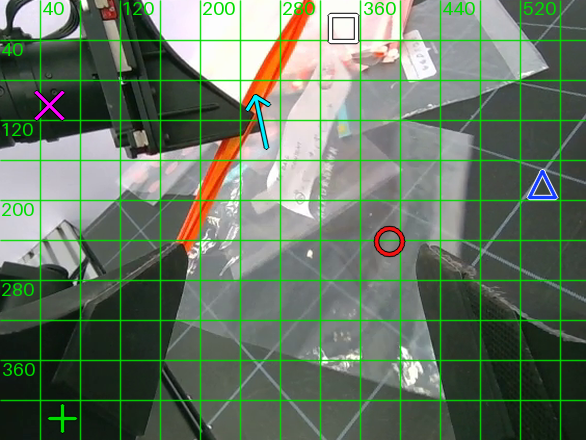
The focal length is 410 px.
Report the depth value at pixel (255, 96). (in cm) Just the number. 30.0
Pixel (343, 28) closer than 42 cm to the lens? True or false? False.
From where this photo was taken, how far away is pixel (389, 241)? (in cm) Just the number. 41.8
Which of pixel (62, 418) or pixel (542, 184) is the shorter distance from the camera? pixel (62, 418)
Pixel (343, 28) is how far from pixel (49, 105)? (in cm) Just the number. 55.3
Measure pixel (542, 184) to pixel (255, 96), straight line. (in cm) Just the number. 28.6
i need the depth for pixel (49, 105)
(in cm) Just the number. 23.1
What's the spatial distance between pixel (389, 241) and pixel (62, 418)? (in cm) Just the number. 36.9
